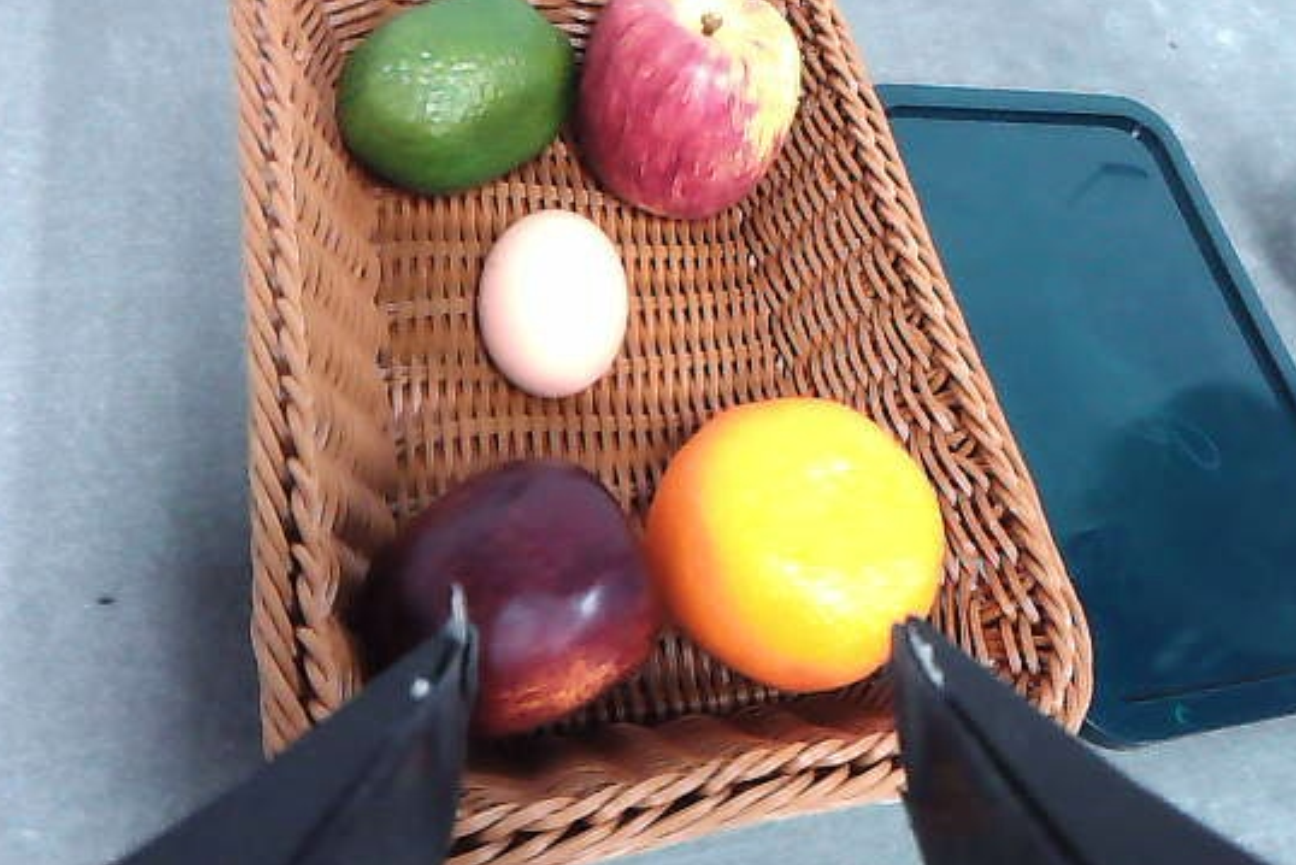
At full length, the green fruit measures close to 8 centimeters.
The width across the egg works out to 4 centimeters.
